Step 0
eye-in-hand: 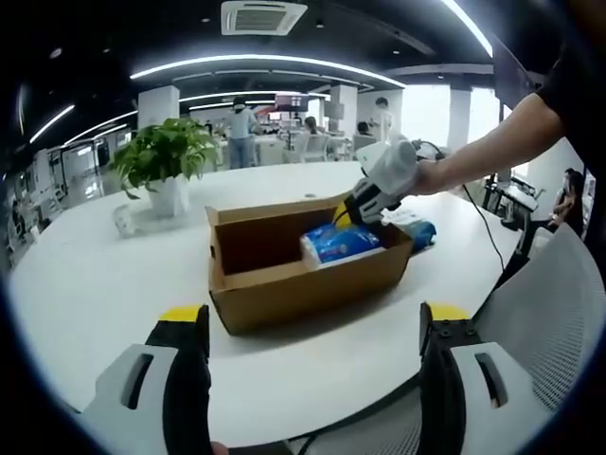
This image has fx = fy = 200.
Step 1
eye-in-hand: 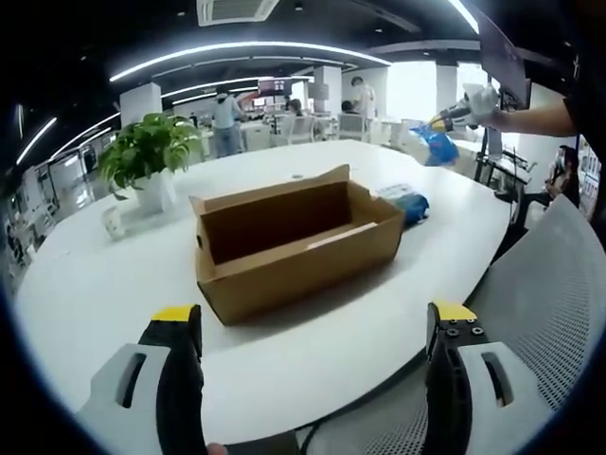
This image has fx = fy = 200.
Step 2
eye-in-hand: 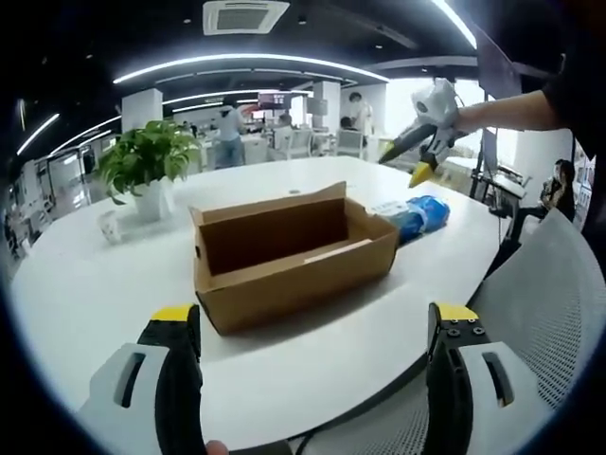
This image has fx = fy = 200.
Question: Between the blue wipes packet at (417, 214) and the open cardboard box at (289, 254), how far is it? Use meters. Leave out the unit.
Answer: 0.30

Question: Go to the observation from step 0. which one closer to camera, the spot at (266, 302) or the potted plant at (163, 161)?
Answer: spot at (266, 302)

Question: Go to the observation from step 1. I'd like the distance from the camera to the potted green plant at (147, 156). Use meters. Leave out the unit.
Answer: 0.38

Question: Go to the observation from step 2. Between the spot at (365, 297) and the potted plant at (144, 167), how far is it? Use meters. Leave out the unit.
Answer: 0.61

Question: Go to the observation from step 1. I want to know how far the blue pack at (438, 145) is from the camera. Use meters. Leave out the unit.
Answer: 0.35

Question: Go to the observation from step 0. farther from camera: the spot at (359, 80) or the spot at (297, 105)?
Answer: spot at (359, 80)

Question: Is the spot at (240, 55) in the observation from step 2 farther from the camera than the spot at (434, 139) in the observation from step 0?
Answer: no

